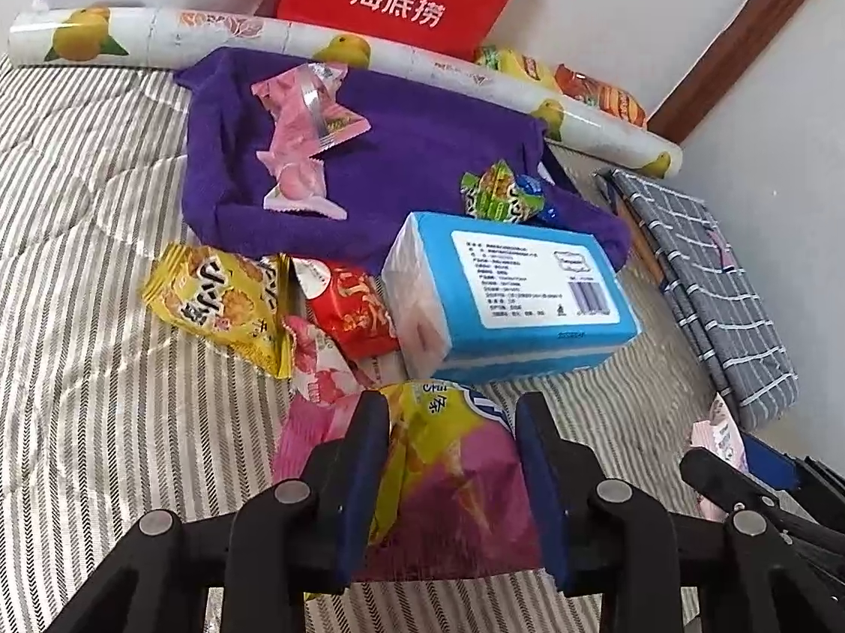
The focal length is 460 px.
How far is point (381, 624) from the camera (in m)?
0.17
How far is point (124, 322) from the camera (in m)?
0.20
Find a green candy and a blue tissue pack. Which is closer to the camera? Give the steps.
Green candy: at (497, 195), depth ~ 33.5 cm
Blue tissue pack: at (519, 292), depth ~ 26.1 cm
Depths: 26.1 < 33.5
Closer: blue tissue pack
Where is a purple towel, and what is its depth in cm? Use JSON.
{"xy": [400, 157], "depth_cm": 38.5}
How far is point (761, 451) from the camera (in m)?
0.20
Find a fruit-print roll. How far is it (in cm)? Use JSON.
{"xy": [235, 34], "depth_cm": 31.8}
